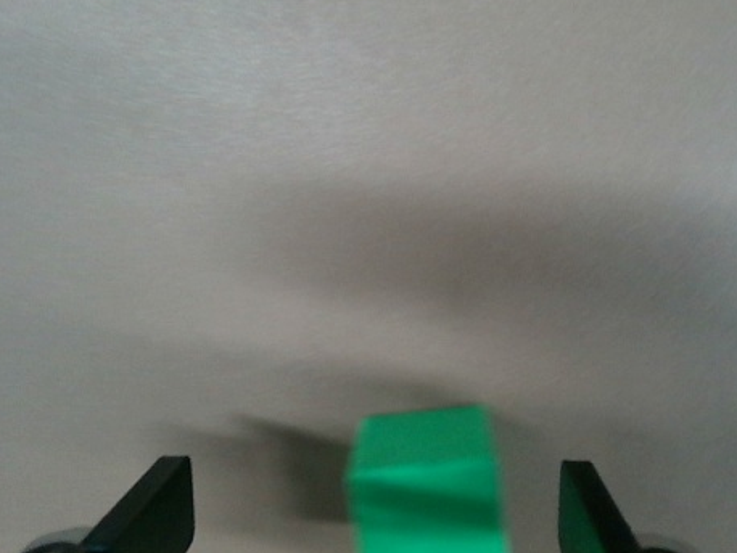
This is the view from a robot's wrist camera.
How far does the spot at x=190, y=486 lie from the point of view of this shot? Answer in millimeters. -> ~154 mm
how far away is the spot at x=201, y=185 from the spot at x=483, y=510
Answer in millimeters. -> ~102 mm
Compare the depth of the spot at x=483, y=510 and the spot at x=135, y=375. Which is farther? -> the spot at x=135, y=375
